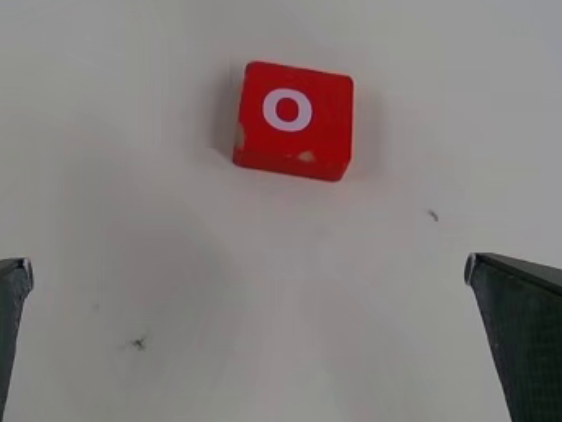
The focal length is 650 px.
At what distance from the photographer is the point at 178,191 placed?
0.591ft

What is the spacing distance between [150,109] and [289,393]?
9.1 centimetres

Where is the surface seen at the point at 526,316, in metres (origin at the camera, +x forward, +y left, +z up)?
(0.090, -0.033, -0.014)

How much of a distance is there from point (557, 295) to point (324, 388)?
88 millimetres

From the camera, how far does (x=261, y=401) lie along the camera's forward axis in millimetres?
158

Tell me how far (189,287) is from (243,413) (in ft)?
0.115

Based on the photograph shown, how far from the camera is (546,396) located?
0.084 m

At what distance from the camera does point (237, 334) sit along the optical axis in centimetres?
16.4

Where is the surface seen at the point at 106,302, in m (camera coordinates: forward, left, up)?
(0.161, 0.045, -0.023)

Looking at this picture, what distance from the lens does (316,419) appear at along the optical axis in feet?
0.516

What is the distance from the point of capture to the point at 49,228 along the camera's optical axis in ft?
0.549

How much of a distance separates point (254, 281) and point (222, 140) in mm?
44

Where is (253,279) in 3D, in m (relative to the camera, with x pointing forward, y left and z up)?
(0.172, 0.008, -0.018)

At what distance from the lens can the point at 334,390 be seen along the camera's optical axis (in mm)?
161

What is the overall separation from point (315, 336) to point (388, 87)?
0.286 feet

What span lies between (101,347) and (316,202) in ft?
0.236

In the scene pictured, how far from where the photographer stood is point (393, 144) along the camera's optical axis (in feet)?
0.655

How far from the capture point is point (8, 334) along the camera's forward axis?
9.2cm
